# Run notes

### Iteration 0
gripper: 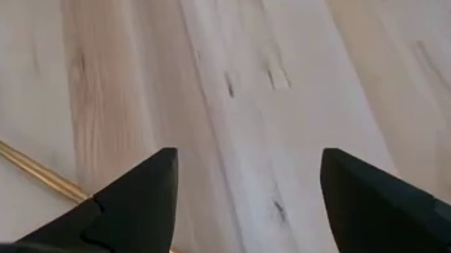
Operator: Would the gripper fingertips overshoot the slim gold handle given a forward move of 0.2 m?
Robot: yes

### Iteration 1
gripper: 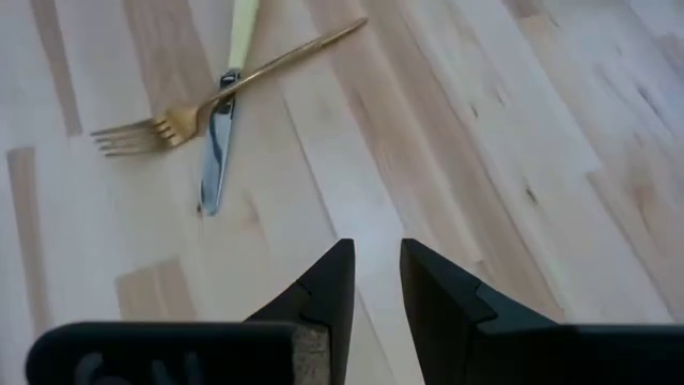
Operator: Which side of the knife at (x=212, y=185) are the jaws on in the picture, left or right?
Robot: right
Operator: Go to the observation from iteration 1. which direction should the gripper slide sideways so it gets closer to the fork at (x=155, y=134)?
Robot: left
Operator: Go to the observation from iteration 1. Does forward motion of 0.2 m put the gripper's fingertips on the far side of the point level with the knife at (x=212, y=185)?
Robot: yes
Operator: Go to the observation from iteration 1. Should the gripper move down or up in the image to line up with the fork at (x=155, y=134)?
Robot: up
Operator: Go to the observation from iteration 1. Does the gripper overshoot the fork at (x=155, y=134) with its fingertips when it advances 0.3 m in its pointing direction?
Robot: yes
